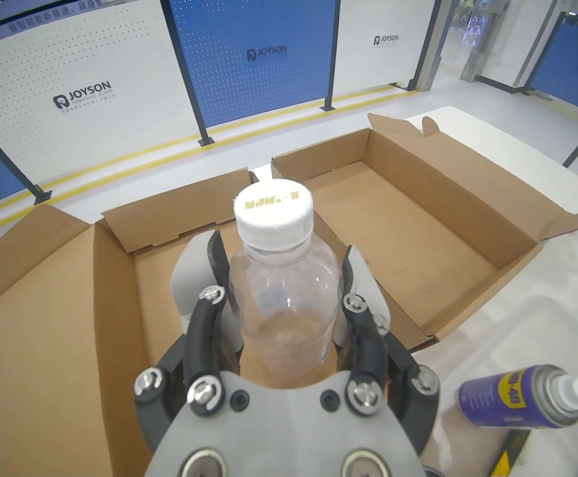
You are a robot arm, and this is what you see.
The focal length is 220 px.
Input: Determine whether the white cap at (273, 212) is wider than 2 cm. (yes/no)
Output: Yes.
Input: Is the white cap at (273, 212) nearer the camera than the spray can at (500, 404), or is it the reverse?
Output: The white cap.
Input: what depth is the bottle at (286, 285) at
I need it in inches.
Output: Approximately 4.0 in.
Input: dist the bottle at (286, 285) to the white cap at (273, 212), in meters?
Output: Approximately 0.035 m.
